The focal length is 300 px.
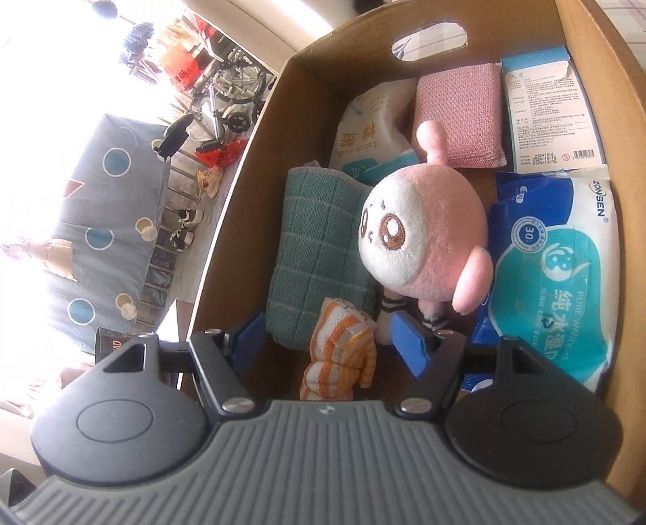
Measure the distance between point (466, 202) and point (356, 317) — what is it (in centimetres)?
10.8

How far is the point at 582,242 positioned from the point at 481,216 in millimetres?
66

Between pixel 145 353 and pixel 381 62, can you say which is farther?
pixel 381 62

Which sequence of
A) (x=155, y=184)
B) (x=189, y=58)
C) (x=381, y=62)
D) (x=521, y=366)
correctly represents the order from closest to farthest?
(x=521, y=366) < (x=381, y=62) < (x=189, y=58) < (x=155, y=184)

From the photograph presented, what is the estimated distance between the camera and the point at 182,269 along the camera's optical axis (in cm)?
218.0

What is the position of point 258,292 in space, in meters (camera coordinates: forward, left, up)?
(0.247, 0.057, -0.040)

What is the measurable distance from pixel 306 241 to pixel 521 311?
0.572 feet

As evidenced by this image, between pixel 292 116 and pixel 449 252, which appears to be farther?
pixel 292 116

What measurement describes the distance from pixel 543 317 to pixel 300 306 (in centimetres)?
17.8

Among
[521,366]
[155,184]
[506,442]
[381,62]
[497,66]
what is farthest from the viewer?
[155,184]

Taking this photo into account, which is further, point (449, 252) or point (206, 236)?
point (206, 236)

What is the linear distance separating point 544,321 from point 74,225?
2.481m

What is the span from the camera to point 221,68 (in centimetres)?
159.2

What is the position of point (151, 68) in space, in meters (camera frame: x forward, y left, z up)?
(1.861, 1.439, 1.448)

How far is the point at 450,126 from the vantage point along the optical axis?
0.226 m

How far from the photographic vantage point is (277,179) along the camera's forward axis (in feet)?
0.943

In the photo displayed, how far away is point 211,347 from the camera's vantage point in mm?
80

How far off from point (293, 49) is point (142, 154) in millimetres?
1405

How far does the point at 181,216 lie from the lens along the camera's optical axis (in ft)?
7.263

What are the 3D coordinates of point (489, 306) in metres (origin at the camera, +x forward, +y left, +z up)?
(0.147, -0.090, -0.034)

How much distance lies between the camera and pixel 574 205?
12.6 centimetres

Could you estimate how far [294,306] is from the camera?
9.53 inches

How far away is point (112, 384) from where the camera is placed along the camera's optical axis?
5.3cm
